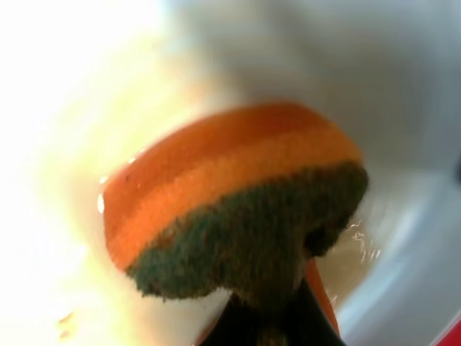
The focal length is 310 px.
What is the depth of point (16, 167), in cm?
6.3
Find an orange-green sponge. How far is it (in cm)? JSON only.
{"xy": [228, 193], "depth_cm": 7.1}
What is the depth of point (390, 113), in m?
0.09
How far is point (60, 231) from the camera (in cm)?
7.2
